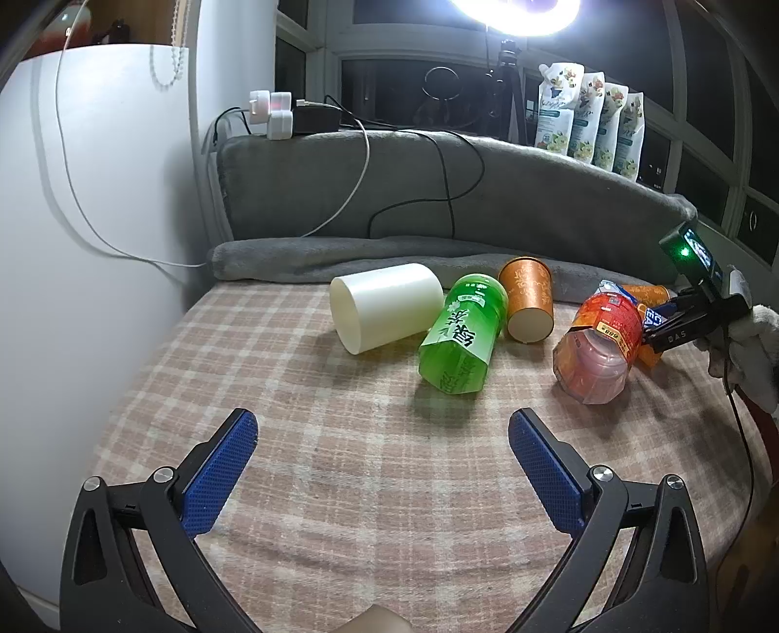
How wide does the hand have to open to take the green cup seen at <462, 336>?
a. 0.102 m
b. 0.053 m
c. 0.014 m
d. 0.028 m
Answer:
b.
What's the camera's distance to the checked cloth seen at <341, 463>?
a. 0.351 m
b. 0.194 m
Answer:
b.
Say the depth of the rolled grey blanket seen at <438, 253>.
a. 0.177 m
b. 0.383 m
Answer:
b.
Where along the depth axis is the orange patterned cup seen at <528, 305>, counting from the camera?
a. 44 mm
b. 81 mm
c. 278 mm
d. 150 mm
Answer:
c.
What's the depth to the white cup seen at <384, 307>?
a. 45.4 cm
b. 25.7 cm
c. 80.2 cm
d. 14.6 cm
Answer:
b.
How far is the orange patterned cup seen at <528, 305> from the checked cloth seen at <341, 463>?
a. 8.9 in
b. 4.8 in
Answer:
a.
